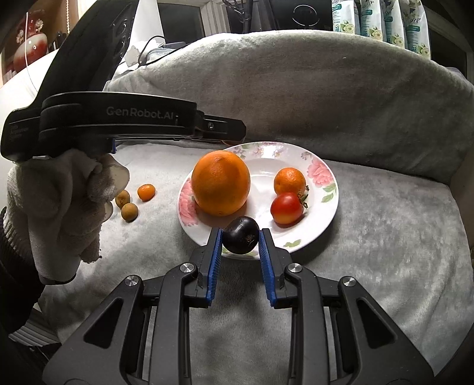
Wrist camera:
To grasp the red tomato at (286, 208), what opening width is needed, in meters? The true width of the red tomato at (286, 208) is 0.031 meters.
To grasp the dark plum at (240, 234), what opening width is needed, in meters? The true width of the dark plum at (240, 234) is 0.027 meters.
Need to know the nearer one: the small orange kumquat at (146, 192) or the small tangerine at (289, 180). Weighing the small orange kumquat at (146, 192) against the small tangerine at (289, 180) for camera distance, the nearer is the small tangerine.
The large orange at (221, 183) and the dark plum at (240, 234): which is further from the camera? Of the large orange at (221, 183) and the dark plum at (240, 234), the one sitting further away is the large orange.
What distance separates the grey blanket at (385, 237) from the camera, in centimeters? The distance between the lens and the grey blanket at (385, 237) is 14.4 centimeters.
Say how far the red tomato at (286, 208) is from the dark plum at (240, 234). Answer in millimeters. Taking depth into account, the red tomato at (286, 208) and the dark plum at (240, 234) are 70 millimeters apart.
